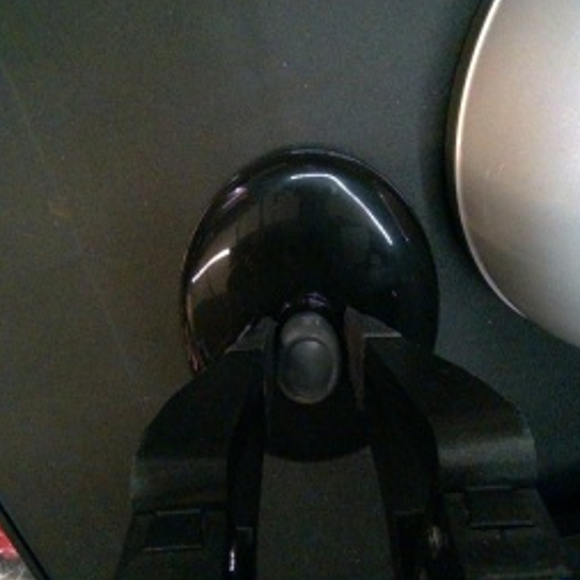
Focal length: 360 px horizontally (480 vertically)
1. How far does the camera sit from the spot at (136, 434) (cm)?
17.7 centimeters
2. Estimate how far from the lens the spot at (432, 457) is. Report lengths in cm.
7.3 centimeters
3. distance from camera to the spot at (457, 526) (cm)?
6.7 centimeters
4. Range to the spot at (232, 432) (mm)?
75 millimeters
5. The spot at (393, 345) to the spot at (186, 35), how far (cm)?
10.9 centimeters
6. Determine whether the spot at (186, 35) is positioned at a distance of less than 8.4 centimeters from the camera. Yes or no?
No
